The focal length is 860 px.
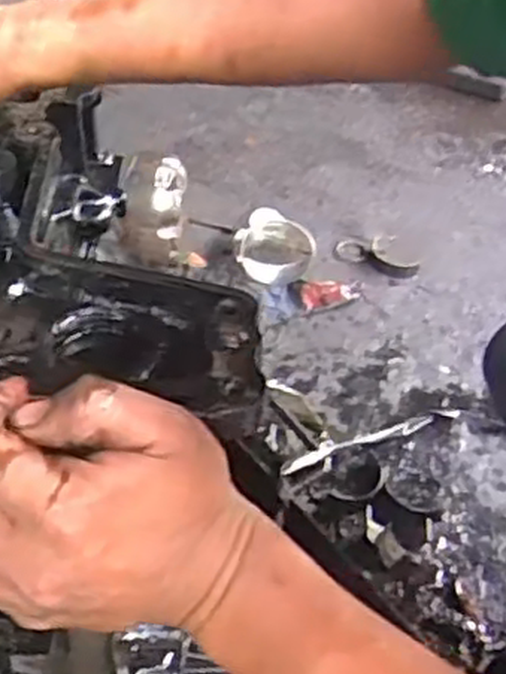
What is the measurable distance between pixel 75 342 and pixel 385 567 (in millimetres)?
522

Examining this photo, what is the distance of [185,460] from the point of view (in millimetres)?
311

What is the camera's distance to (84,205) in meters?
0.559

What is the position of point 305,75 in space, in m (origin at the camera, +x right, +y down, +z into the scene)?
(0.027, -0.135, 0.429)

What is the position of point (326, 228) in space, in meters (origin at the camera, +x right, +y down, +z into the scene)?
(0.107, -0.158, 1.237)

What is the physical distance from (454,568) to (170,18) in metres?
0.626

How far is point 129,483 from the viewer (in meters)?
0.302

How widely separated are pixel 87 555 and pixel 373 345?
79.4 centimetres

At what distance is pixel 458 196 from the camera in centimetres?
130.5

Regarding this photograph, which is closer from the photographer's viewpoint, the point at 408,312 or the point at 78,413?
the point at 78,413

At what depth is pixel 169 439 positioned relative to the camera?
311 millimetres

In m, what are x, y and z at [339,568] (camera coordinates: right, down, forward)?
(0.082, 0.216, 0.829)

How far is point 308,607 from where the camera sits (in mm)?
318

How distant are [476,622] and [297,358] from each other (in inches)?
14.16

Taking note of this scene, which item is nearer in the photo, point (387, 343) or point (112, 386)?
point (112, 386)

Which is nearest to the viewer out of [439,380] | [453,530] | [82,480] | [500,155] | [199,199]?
[82,480]

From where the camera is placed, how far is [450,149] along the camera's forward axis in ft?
4.601

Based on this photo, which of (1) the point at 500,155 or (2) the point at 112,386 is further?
(1) the point at 500,155

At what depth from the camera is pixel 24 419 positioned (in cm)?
30.6

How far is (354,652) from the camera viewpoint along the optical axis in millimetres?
305

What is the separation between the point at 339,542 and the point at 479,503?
163 mm

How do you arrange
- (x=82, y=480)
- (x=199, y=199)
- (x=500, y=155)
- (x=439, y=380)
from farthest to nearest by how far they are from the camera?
(x=500, y=155) → (x=199, y=199) → (x=439, y=380) → (x=82, y=480)

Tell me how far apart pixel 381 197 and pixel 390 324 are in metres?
0.309
